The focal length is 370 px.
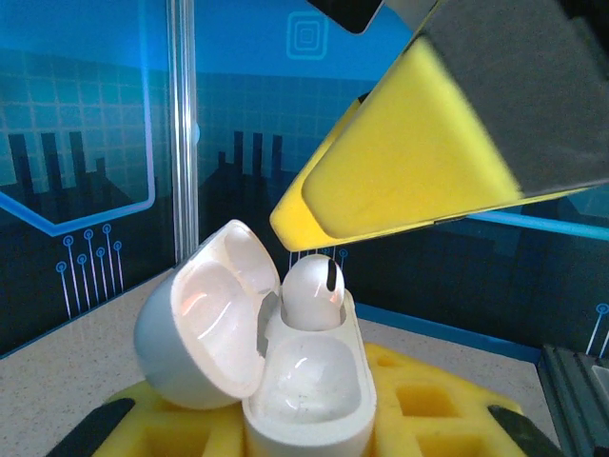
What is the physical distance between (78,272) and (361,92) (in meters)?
0.57

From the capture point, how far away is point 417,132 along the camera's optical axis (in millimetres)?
67

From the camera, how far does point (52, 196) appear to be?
56.0cm

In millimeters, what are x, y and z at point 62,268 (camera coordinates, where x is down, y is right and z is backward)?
(67, -393, -595)

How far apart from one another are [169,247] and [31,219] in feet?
1.01

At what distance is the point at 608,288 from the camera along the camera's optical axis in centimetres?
56.3

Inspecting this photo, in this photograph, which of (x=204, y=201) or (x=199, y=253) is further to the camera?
(x=204, y=201)

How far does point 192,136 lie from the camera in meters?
0.77

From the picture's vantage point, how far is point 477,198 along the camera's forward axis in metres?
0.07

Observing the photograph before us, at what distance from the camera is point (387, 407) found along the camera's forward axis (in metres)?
0.06

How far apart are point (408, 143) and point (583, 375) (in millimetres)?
669

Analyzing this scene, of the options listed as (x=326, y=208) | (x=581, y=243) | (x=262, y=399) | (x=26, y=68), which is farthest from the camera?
(x=581, y=243)

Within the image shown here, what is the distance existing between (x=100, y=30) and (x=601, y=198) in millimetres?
807

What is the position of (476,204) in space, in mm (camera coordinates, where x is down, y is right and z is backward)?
(-4, 30, -65)

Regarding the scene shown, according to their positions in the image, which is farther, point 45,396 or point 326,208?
point 45,396

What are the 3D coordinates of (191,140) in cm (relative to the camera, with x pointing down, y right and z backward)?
(-18.2, -23.5, -76.9)

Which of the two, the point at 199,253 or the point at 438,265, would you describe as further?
the point at 438,265

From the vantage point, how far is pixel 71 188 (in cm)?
58.6

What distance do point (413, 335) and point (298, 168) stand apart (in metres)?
0.37

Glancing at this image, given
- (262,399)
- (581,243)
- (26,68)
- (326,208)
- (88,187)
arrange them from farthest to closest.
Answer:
(88,187), (581,243), (26,68), (326,208), (262,399)

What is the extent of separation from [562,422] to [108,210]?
757 millimetres

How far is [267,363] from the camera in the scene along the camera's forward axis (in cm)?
6.4

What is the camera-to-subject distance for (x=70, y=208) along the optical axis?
59.0 centimetres
